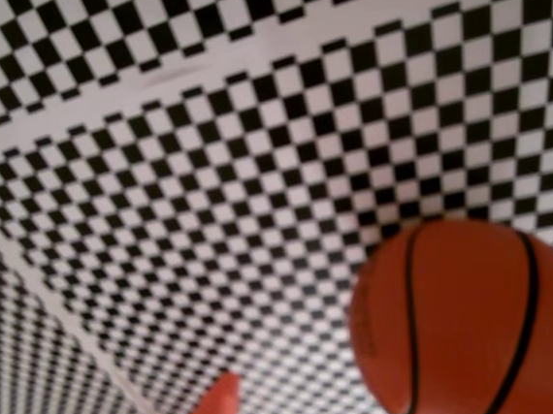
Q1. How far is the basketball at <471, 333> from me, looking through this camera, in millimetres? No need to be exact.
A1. 69

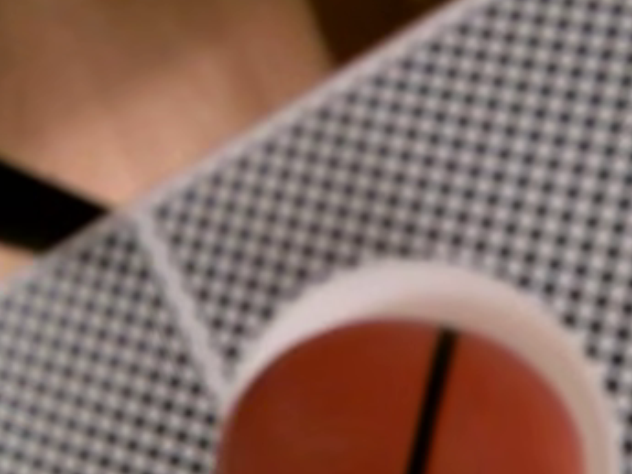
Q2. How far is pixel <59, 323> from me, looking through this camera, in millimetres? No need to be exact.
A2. 286

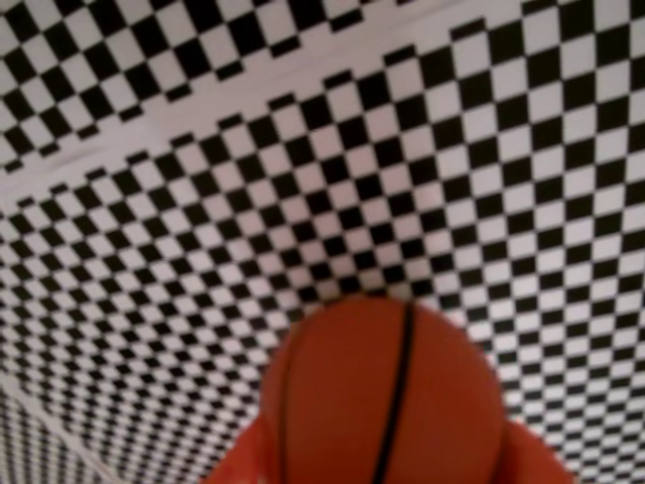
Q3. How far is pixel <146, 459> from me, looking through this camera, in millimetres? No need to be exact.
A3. 158

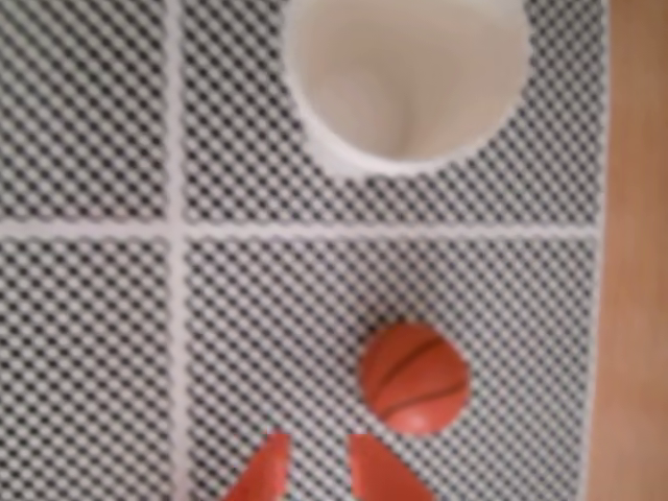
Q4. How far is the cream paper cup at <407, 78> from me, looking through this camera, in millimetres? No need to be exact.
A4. 156

